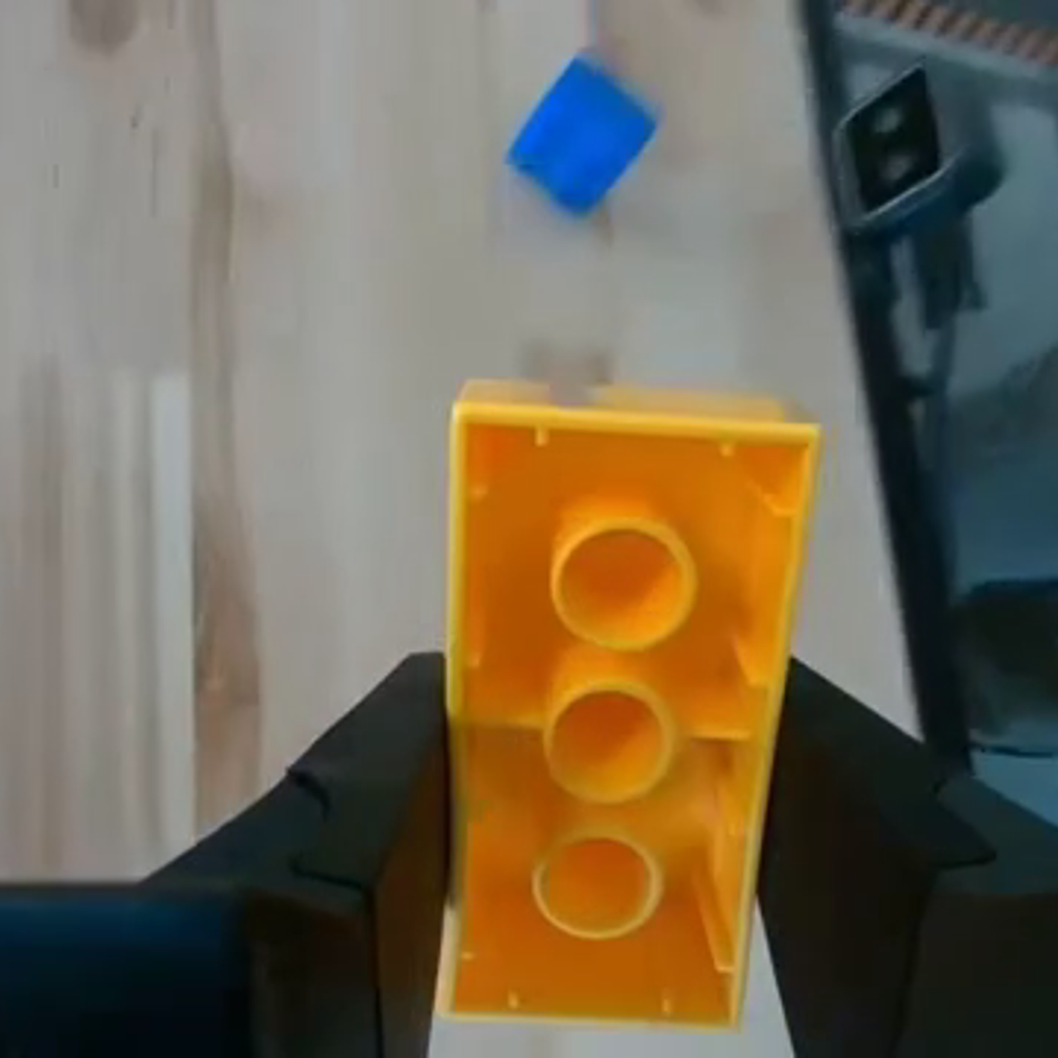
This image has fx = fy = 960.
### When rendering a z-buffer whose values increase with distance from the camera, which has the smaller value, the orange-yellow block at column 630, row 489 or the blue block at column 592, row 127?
the orange-yellow block

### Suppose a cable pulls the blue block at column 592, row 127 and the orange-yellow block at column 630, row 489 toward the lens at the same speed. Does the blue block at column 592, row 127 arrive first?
no

